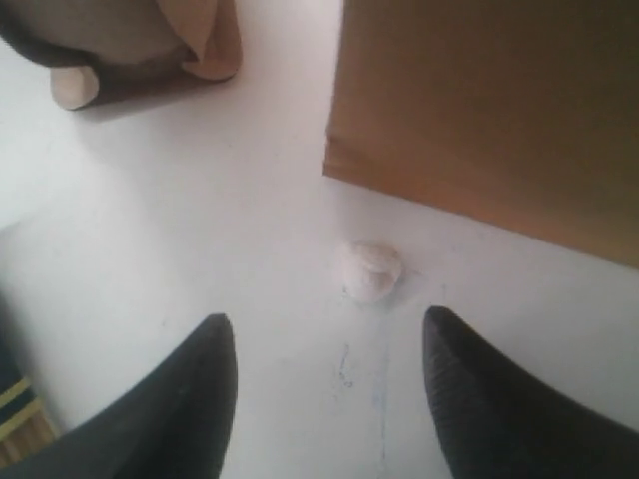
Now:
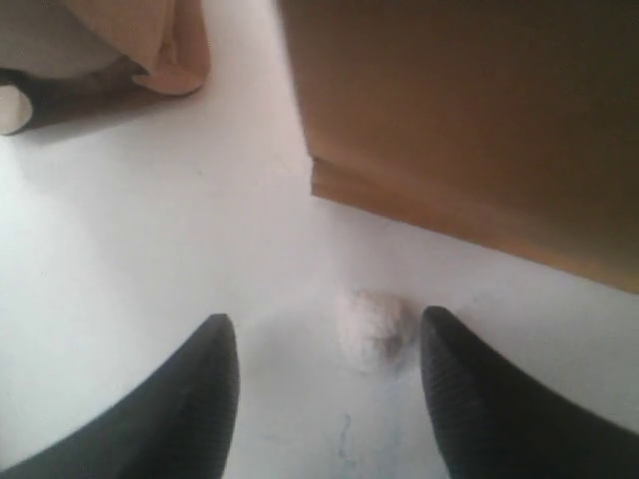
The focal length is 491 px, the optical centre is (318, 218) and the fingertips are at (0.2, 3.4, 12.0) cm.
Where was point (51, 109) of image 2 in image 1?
[111, 89]
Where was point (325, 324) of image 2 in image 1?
[329, 266]
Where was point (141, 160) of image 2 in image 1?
[184, 134]
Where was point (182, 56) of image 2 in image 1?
[221, 46]
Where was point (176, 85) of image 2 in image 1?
[216, 72]
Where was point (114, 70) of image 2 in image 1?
[167, 57]
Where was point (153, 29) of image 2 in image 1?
[204, 23]
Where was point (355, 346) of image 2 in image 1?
[354, 280]
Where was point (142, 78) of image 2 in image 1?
[190, 65]
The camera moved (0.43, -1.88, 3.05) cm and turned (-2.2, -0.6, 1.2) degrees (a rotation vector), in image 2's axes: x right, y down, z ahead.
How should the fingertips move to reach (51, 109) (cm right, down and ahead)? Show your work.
Same point in image 1: (111, 89)
Lens distortion: small
With the camera's turn undone = (111, 89) rotated by (2.2, 0.6, -1.2) degrees = (112, 74)
Shift in x = 112 - 51 = 61 px
Pixels from centre = 112 - 318 = -206 px
Depth = (focal length * move right - pixels from centre * move ahead) / shift = (491 * 0.43 - (-206) * 3.05) / 61 = (211.13 - (-628.3)) / 61 = 839.43 / 61 = 13.8 cm
Right of the camera = (x - centre x) * depth / focal length = (51 - 318) * 13.8 / 491 = -7.5 cm
Down from the camera = (y - centre y) * depth / focal length = (109 - 218) * 13.8 / 491 = -3.1 cm
Offset = (right, down, depth) - fingertips = (-7.5, -3.1, 13.8) - (0.2, 3.4, 12.0) = (-7.7, -6.5, 1.8) cm
If I closed now, would that point be between the fingertips? no
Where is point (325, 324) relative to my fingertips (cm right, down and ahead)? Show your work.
Same point in image 1: (329, 266)
Lens distortion: small
With the camera's turn undone = (329, 266) rotated by (2.2, 0.6, -1.2) degrees = (335, 247)
Shift in y = 247 - 324 = -77 px
Pixels from centre = 247 - 218 = 29 px
Depth = (focal length * move down - pixels from centre * move ahead) / shift = (491 * (-1.88) - 29 * 3.05) / (-77) = (-923.08 - 88.45) / (-77) = -1011.53 / (-77) = 13.1 cm
Right of the camera = (x - centre x) * depth / focal length = (325 - 318) * 13.1 / 491 = 0.2 cm
Down from the camera = (y - centre y) * depth / focal length = (324 - 218) * 13.1 / 491 = 2.8 cm
Offset = (right, down, depth) - fingertips = (0.2, 2.8, 13.1) - (0.2, 3.4, 12.0) = (0.0, -0.6, 1.1) cm
If I closed now, would that point be between the fingertips? maybe
